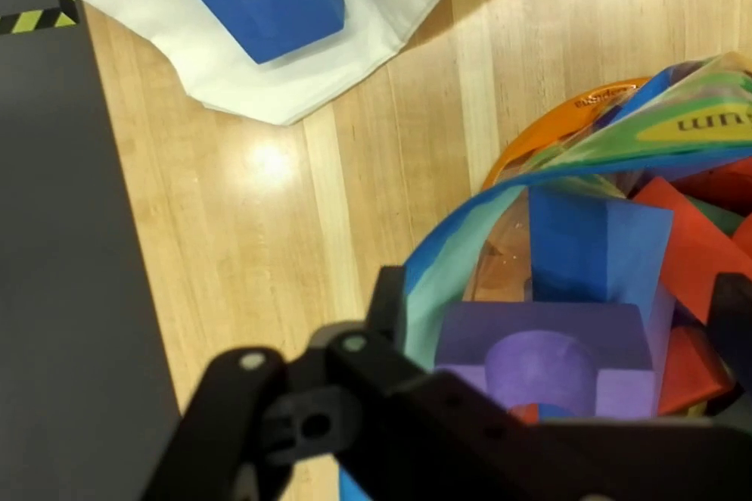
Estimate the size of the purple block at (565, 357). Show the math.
Real size: about 7.6 cm
Endpoints: (437, 352), (652, 362)
Apparent size = sqrt((652 - 437)^2 + (362 - 352)^2) = 215 px
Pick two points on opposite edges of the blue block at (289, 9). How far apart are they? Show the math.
Real size: about 9.1 cm
Endpoints: (209, 9), (344, 9)
Apparent size = 344 - 209 = 135 px
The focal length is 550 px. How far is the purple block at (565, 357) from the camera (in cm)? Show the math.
Depth = focal length * real size / apparent size = 550 * 7.6 / 215 = 19.4 cm
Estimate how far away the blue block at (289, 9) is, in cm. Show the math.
Depth = focal length * real size / apparent size = 550 * 9.1 / 135 = 37.1 cm
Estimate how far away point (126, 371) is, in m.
1.821
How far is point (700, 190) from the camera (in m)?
0.333
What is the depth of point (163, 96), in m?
0.471
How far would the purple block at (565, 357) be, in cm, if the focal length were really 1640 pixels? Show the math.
Depth = focal length * real size / apparent size = 1640 * 7.6 / 215 = 58.0 cm
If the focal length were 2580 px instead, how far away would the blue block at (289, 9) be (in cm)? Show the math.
Depth = focal length * real size / apparent size = 2580 * 9.1 / 135 = 173.9 cm
